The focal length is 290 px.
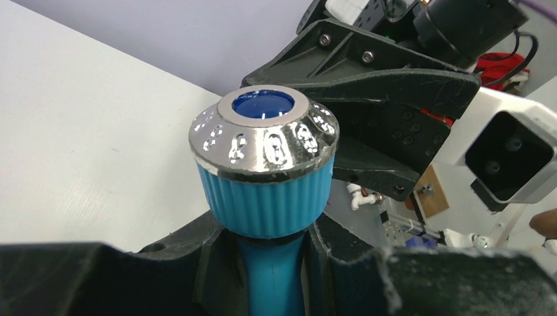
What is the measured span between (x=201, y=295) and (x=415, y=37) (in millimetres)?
279

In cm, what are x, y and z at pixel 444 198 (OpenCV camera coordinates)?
(140.4, 33.9, 239.6)

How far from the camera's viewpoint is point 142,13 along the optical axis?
0.704m

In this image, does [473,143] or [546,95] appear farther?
[546,95]

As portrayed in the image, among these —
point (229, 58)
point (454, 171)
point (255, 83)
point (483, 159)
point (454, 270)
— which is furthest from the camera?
point (454, 171)

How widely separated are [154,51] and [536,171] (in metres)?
0.833

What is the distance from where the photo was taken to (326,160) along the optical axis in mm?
80

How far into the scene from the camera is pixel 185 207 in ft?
1.836

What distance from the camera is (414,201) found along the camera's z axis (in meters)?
2.610

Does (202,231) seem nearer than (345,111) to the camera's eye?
Yes

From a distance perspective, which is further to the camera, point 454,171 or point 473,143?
point 454,171

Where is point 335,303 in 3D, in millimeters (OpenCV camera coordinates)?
(11, 27, 53)

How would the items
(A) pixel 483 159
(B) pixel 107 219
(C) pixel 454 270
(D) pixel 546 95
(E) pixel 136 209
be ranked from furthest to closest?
(D) pixel 546 95 → (E) pixel 136 209 → (B) pixel 107 219 → (A) pixel 483 159 → (C) pixel 454 270

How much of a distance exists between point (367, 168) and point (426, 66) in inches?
2.72

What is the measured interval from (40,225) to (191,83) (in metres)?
0.536

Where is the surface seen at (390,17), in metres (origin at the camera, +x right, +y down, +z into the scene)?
(0.104, -0.131, 0.267)

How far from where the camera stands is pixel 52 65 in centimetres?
59.9

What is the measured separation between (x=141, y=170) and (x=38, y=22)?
43.3 centimetres

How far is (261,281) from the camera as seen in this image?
0.102 meters

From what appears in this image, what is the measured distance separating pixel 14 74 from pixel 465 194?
2655 mm

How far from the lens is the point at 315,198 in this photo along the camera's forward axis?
85mm

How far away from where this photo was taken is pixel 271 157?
0.075 m

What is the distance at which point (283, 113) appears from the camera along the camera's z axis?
0.085 meters
